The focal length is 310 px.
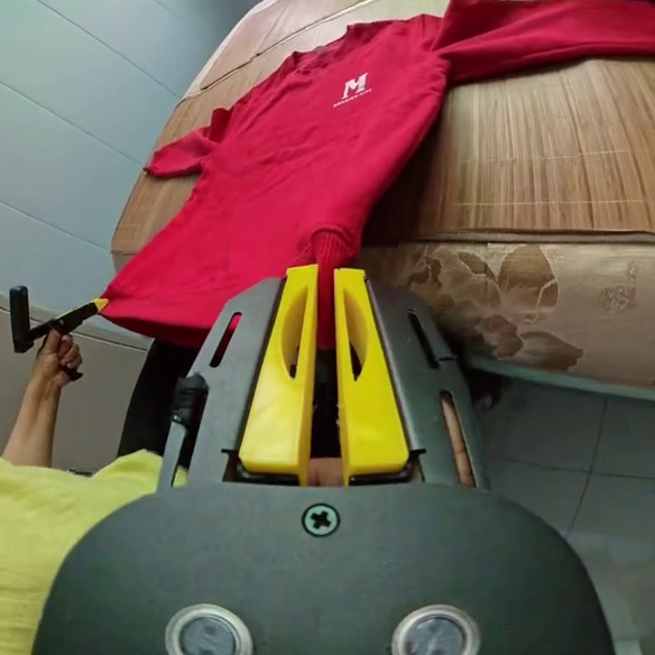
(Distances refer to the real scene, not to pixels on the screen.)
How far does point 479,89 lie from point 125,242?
1.231 meters

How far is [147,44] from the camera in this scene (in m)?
1.380

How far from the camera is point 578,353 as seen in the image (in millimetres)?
298

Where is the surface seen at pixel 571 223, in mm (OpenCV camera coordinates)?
(267, -103, 265)

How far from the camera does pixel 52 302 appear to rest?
1.460m

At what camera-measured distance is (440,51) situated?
359mm

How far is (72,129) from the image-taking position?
1.255 metres

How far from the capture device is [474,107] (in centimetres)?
36.3

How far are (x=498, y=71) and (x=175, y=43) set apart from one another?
98.89 inches

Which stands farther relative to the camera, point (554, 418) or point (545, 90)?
point (554, 418)

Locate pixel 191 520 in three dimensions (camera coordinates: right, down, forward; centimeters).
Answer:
(-2.5, 3.7, 5.0)

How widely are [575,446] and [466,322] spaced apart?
0.658 m

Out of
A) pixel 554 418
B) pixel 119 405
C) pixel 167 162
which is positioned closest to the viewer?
pixel 554 418

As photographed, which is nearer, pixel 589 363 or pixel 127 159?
pixel 589 363

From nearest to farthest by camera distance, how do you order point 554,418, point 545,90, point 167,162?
point 545,90
point 554,418
point 167,162

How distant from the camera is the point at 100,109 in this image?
1.342 meters

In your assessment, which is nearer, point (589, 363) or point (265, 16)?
point (589, 363)

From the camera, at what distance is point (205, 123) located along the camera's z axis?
90.8cm

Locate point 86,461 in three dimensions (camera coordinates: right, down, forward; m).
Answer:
(-1.614, 0.973, 1.657)

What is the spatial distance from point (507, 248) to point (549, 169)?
12.1 centimetres

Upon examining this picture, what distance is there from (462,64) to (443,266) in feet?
1.154

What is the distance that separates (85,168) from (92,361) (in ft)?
3.996

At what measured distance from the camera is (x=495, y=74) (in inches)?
13.81
